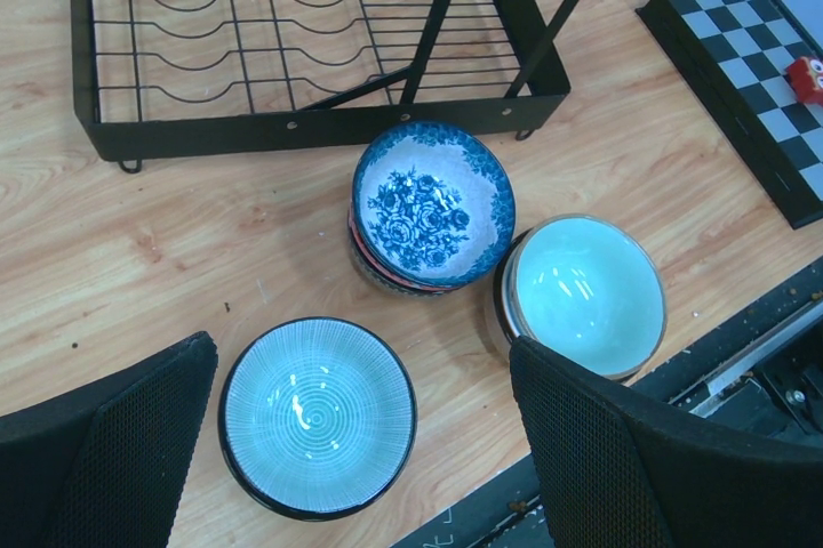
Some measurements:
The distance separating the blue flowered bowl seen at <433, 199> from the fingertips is 25.7 cm.
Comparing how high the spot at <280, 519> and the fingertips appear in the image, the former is lower.
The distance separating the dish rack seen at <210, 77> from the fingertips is 39.7 cm.
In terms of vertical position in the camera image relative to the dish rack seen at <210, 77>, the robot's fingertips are further down.
